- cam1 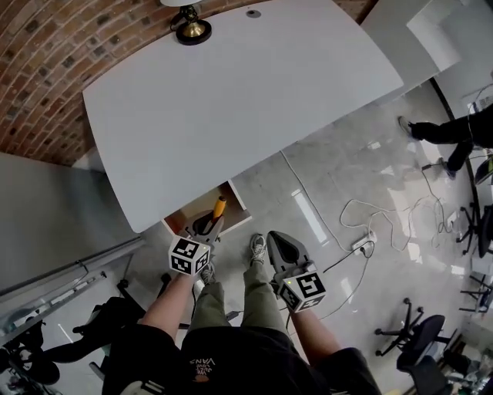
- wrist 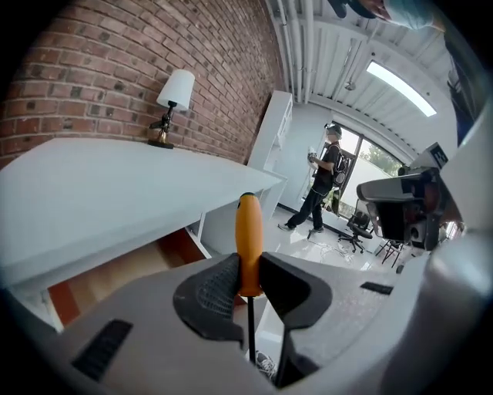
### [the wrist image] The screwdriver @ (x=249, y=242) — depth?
0.10 metres.

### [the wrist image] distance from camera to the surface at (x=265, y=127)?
1.49 metres.

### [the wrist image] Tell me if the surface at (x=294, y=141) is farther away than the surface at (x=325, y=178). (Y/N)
Y.

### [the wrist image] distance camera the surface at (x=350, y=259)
1.46 metres.

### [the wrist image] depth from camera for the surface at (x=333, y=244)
1.83 metres.

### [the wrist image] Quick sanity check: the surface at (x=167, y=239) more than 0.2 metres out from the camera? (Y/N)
Y.

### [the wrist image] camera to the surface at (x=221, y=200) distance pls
0.31 metres.

